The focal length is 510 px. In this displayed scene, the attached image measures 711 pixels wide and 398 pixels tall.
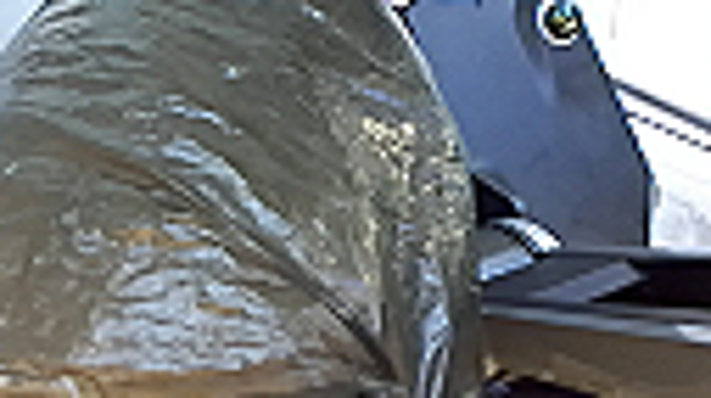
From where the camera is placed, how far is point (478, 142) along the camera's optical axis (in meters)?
0.52

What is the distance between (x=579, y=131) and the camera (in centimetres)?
57.3

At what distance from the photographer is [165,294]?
0.11m

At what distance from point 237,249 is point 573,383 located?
0.535 feet

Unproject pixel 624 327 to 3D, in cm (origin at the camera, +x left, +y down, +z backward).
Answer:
(-9.9, 4.8, -19.7)

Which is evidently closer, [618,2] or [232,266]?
[232,266]

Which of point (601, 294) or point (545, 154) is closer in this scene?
point (601, 294)

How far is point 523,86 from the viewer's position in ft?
1.84

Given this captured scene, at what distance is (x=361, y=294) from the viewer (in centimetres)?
12.7

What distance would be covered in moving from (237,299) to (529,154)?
473 millimetres

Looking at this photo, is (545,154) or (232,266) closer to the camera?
(232,266)

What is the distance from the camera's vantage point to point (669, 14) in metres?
1.18

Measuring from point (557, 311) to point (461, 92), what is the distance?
1.142ft

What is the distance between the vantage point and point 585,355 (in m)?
0.21

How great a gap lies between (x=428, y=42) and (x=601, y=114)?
21.4cm

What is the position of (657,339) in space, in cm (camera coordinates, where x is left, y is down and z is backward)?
(-10.6, 5.0, -18.9)

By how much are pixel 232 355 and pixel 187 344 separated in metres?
0.01

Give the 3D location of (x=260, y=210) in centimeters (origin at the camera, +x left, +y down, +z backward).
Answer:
(2.5, 0.3, -13.1)

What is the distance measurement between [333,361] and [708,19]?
143.4 centimetres

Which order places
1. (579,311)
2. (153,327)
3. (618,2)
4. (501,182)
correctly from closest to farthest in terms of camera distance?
(153,327) → (579,311) → (501,182) → (618,2)

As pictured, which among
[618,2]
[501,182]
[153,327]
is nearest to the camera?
[153,327]

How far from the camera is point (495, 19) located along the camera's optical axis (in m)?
0.58

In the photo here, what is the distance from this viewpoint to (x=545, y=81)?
0.58m
